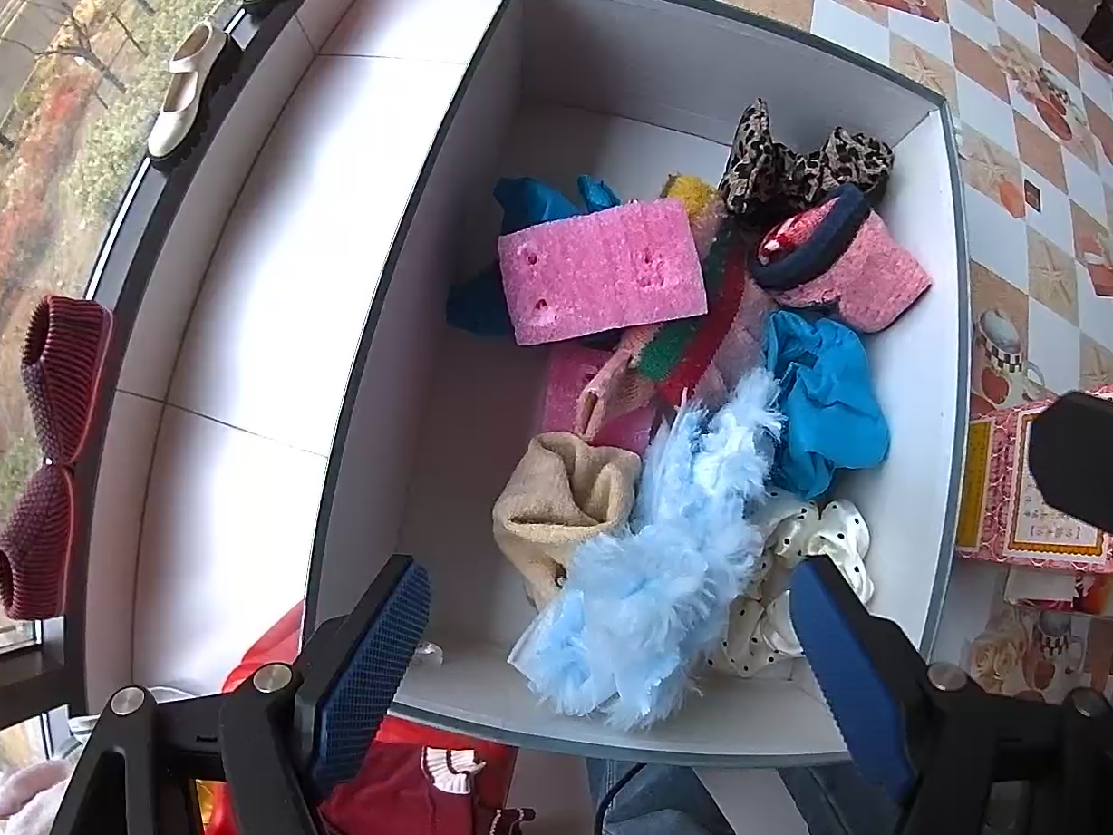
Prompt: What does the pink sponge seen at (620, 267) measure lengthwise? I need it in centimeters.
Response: About 6.9 cm.

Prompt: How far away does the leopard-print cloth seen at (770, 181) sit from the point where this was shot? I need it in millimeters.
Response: About 220 mm.

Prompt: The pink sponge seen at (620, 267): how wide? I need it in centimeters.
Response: About 4.1 cm.

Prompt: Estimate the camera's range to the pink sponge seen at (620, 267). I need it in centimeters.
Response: About 18.7 cm.

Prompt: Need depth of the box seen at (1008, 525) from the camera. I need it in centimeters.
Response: About 20.4 cm.

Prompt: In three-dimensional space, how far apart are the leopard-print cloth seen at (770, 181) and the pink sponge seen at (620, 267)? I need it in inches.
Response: About 3.5 in.

